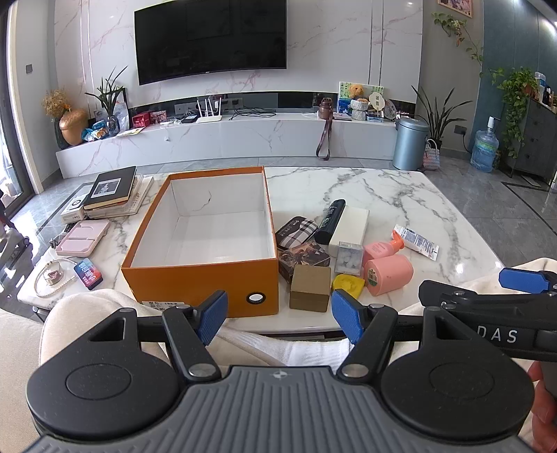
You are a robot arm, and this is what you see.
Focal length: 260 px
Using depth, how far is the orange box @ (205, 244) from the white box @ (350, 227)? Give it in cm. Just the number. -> 28.6
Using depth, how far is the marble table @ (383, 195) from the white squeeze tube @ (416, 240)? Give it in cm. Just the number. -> 19.1
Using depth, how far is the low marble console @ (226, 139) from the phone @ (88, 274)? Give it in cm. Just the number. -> 161.0
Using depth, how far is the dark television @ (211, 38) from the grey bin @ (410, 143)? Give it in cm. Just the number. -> 165.5
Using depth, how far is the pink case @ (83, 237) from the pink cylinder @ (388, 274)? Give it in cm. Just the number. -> 60.0
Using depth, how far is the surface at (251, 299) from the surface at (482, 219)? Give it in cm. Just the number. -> 170.1
